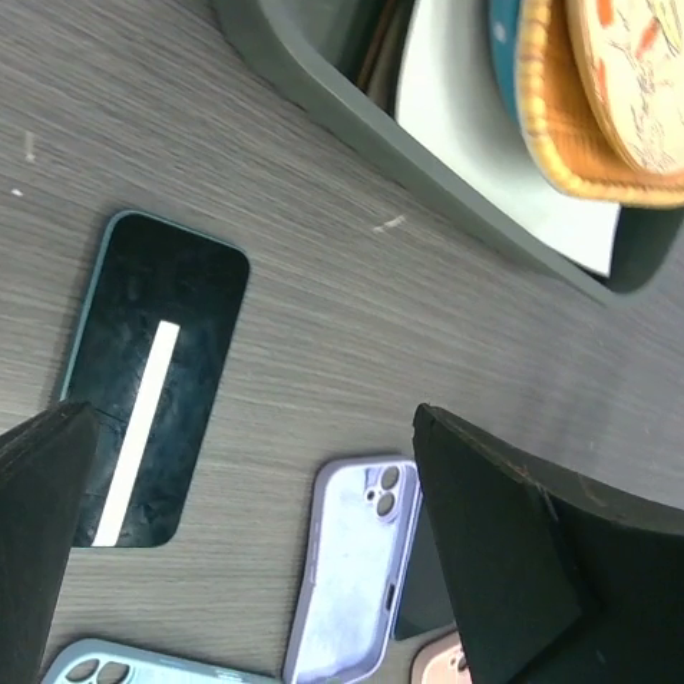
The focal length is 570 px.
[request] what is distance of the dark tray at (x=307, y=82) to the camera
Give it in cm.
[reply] 20.8 centimeters
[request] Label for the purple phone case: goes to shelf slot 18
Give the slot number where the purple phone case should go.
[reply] Slot 18
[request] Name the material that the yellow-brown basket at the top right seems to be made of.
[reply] Woven wicker or a similar fibre
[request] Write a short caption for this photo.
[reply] Phone and phone cases on a grey surface
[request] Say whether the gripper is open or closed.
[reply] The gripper is open.
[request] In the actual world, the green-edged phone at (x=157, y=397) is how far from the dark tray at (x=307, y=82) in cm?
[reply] 14.3 centimeters
